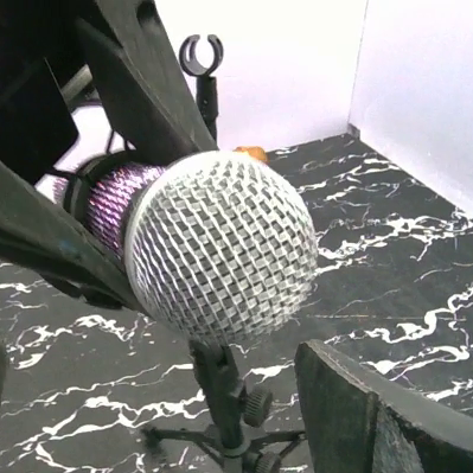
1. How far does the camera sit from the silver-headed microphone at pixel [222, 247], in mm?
120
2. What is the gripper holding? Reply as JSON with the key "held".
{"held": "microphone"}
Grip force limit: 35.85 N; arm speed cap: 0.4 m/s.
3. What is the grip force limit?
35.85 N
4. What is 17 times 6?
102
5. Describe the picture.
A black gripper holds a microphone with a silver mesh head and a sparkly purple body above a black marble-patterned floor, with black stand parts nearby and pale walls behind.
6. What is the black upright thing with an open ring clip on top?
It looks like a stand with a holder clip.
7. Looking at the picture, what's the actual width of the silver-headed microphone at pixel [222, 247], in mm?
48
